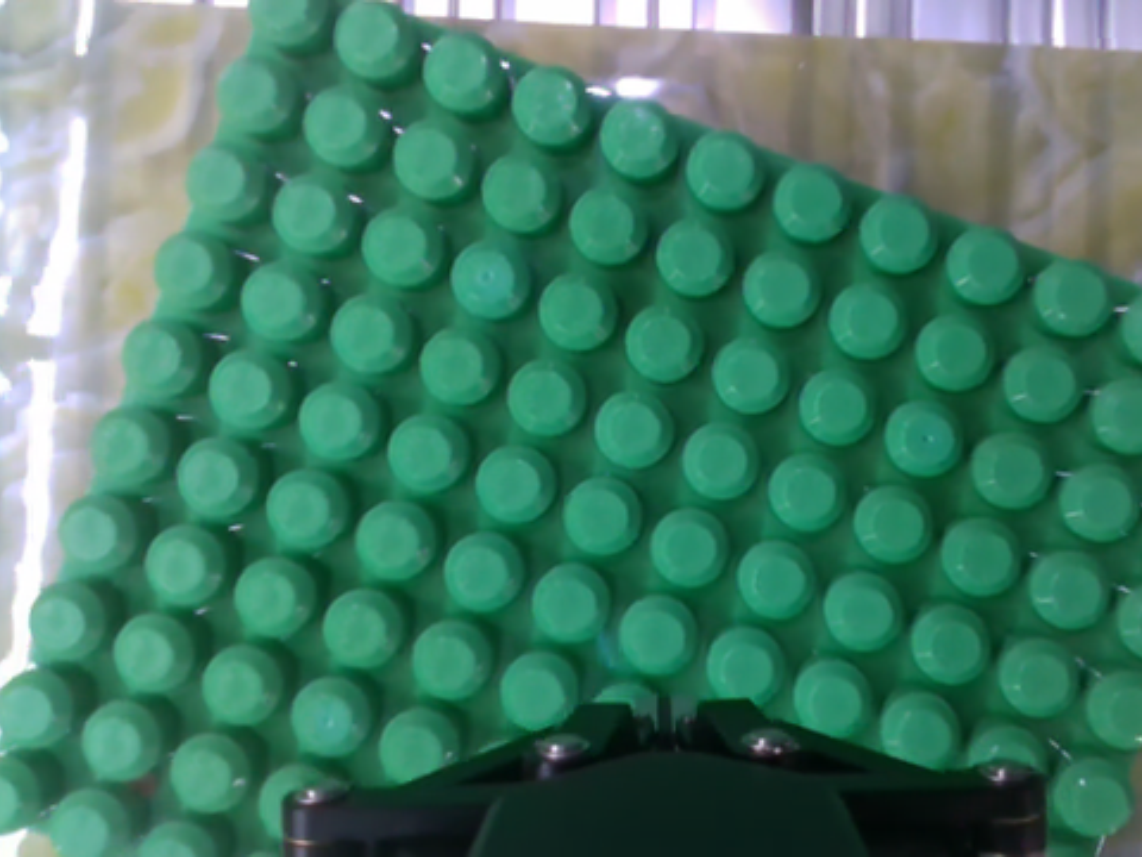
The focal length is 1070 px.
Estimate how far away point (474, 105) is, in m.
0.368
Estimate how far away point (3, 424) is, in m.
0.425
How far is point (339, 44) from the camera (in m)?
0.369
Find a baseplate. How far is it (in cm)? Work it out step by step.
Pixel: (612, 417)
Edges: (123, 395), (1128, 758)
Size in pixels = √((1128 − 123)² + (758 − 395)²) = 1069 px
Physical size ≈ 37.0 cm
Depth = focal length × physical size / size in pixels = 1070 × 37.0 / 1069 = 37.0 cm
